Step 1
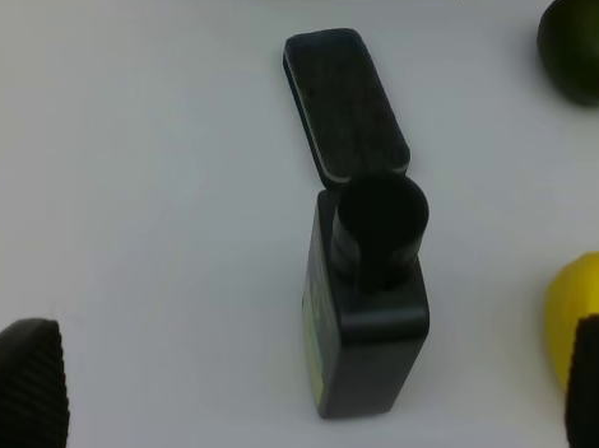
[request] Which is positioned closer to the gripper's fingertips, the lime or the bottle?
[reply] The bottle.
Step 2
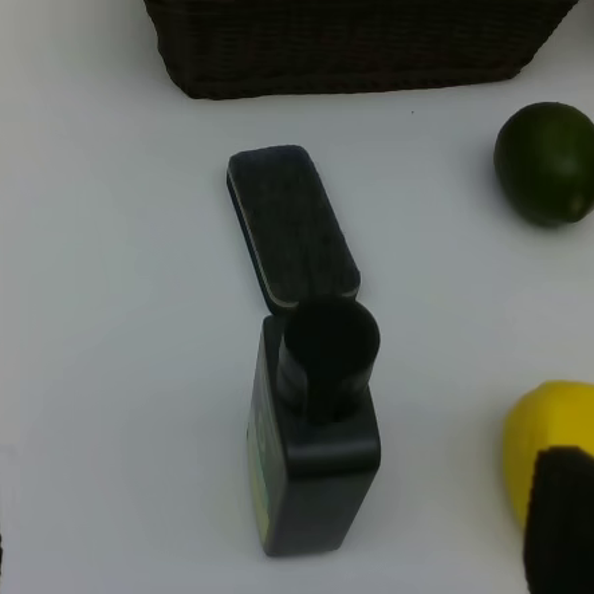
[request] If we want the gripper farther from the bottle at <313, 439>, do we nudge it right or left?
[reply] Left.
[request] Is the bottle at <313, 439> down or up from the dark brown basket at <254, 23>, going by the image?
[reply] Down.
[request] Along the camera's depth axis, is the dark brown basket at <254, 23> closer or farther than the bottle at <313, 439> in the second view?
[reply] Farther.
